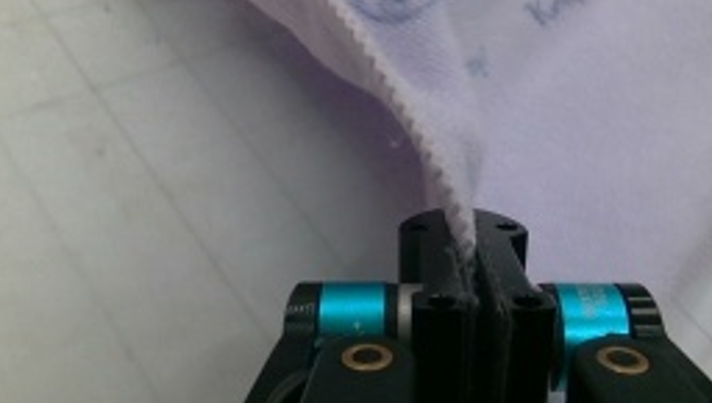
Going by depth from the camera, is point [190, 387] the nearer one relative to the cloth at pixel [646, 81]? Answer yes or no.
Yes

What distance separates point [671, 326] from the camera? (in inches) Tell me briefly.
The estimated depth of point [671, 326] from the camera is 4.8 in.

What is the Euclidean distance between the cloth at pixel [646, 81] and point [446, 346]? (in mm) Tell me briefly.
A straight line from the cloth at pixel [646, 81] to point [446, 346] would be 125 mm long.

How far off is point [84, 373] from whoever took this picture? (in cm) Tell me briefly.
The estimated depth of point [84, 373] from the camera is 9.7 cm.

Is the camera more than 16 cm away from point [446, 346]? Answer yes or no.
No

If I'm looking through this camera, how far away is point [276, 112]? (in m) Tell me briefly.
From the viewpoint of this photo, point [276, 112] is 0.137 m away.

